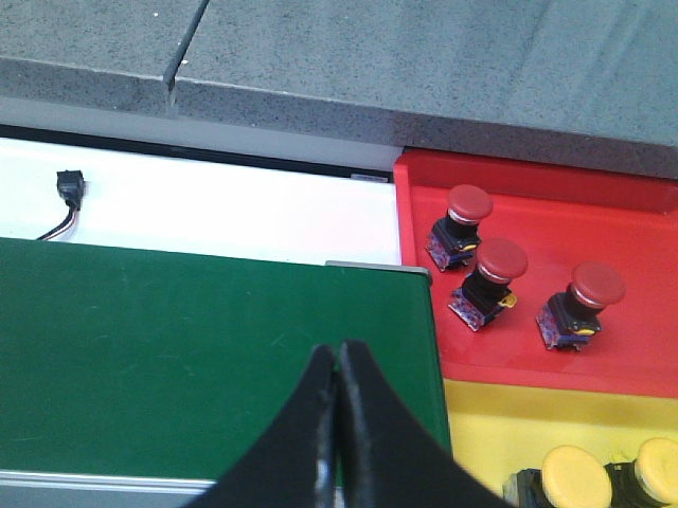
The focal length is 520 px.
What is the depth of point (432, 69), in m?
0.520
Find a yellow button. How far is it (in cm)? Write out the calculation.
Location: (575, 481)
Endpoints: (541, 476), (608, 476)
Apparent size = 608 − 541 = 67 px
Actual size ≈ 3.7 cm
Depth = focal length × actual size / apparent size = 520 × 3.7 / 67 = 28.7 cm
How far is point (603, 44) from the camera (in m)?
0.607
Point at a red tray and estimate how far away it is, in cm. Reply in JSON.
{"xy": [570, 216], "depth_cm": 53.8}
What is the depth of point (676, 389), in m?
0.381
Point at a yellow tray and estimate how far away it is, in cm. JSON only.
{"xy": [504, 428], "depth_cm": 37.8}
